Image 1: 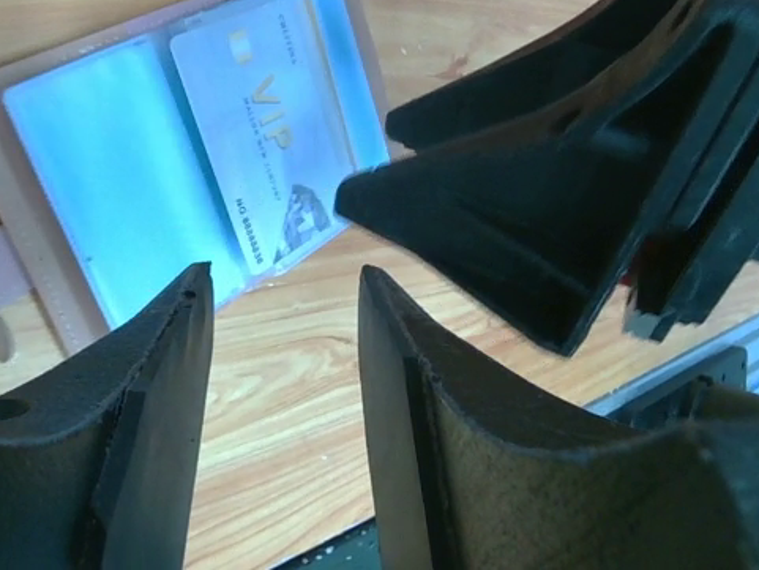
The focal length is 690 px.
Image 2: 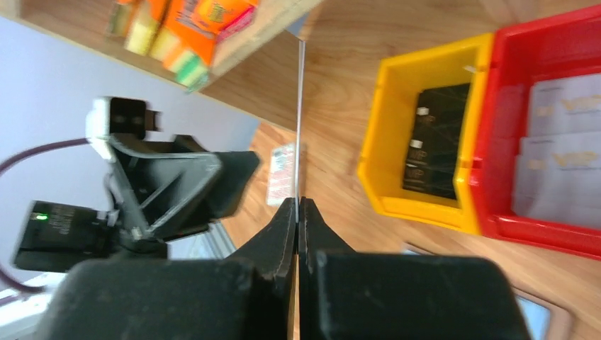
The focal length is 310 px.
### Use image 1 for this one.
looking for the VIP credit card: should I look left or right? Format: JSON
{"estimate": "left"}

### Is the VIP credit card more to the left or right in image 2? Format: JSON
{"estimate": "right"}

